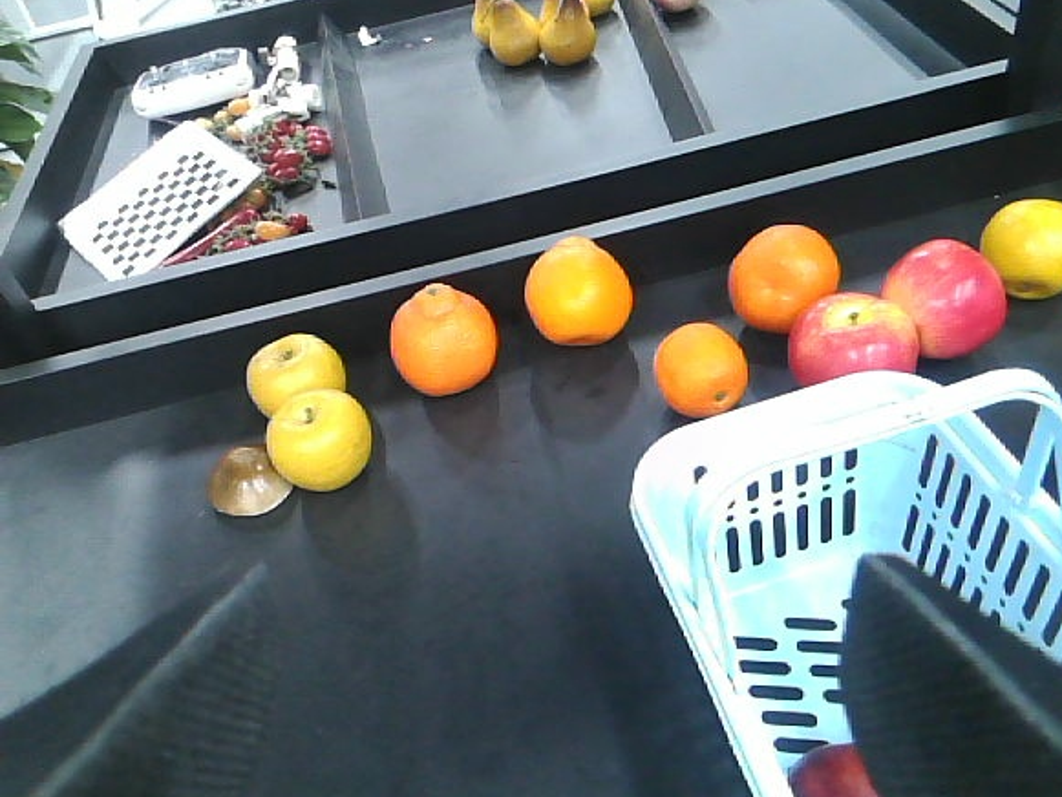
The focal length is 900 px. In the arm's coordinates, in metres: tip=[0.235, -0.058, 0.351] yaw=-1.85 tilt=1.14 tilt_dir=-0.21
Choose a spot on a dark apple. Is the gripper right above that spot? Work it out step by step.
Dark apple: pixel (834, 792)
Spot straight below the gripper: below the image
Gap right in the image ≈ 0.091 m
Gap up in the image ≈ 0.104 m
Image right, in the arm's axes = (cos(yaw), sin(yaw)) = (cos(-1.85), sin(-1.85)) = (-0.276, -0.961)
Image up, in the arm's axes = (-sin(yaw), cos(yaw)) = (0.961, -0.276)
Move = gap right × image right + gap up × image up = 0.091 × (-0.276, -0.961) + 0.104 × (0.961, -0.276) = (0.075, -0.116) m
Target = tip + move = (0.235, -0.058) + (0.075, -0.116) = (0.310, -0.174) m
Length of the move = √(0.075² + (-0.116)²) = 0.138 m
Lined up (within 0.02 m)? 0.138 ≥ 0.02, so no
